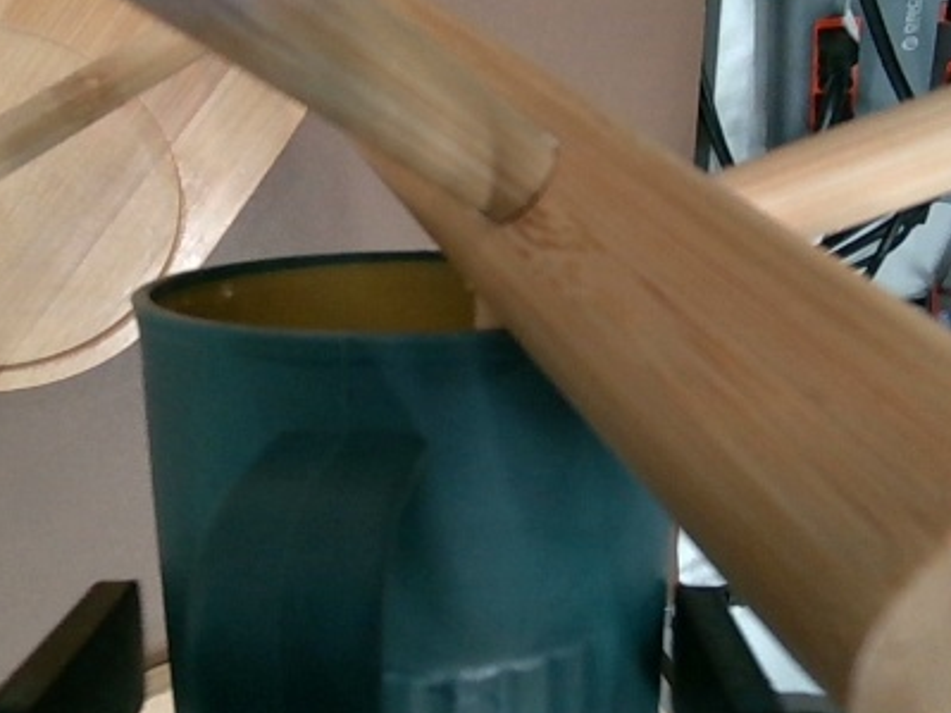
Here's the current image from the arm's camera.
Measured from the fingertips, the cup at x=411, y=499 is 2.9 inches away.
